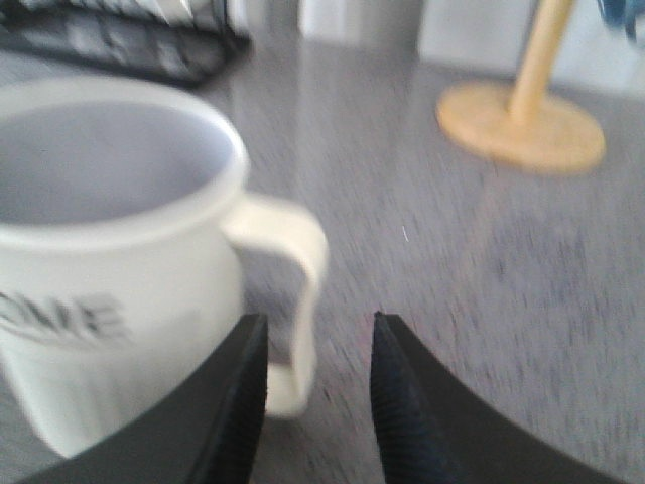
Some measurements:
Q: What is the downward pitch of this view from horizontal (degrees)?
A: Approx. 38°.
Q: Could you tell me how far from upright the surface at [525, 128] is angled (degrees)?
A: Approx. 88°.
